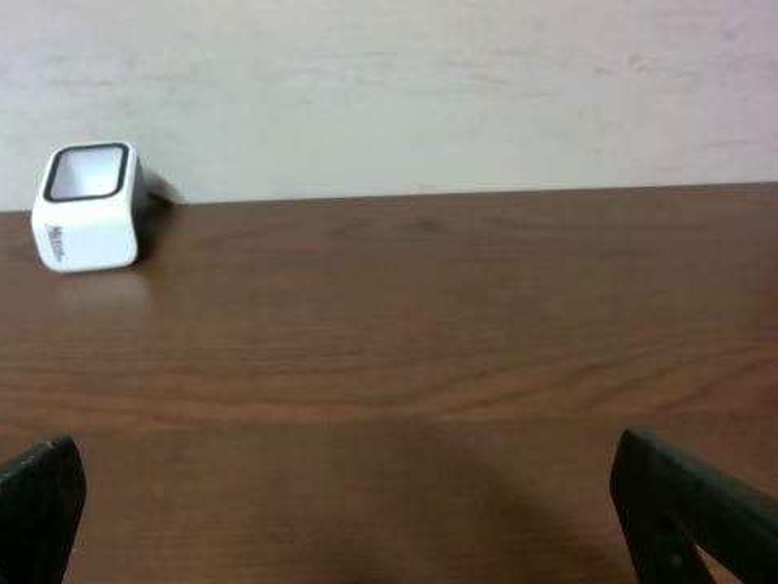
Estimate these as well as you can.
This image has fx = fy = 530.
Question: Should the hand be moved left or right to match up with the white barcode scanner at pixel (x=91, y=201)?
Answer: left

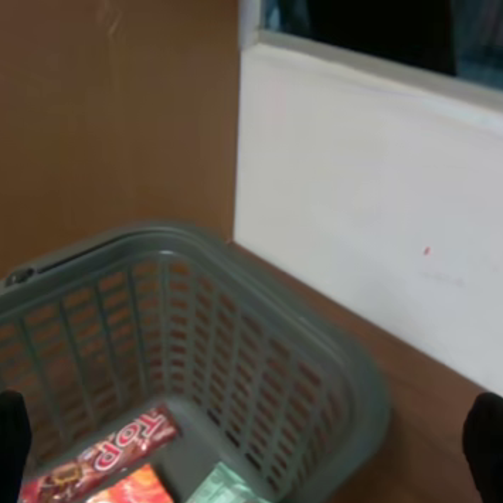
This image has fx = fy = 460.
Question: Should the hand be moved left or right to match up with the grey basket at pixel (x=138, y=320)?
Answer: left

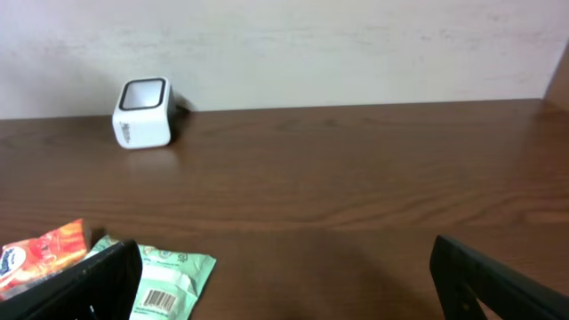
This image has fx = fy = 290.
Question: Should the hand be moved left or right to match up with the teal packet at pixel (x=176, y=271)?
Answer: left

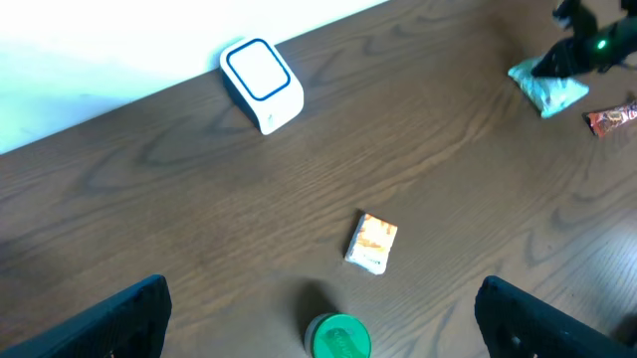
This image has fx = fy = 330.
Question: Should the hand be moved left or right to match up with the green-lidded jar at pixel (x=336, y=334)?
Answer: right

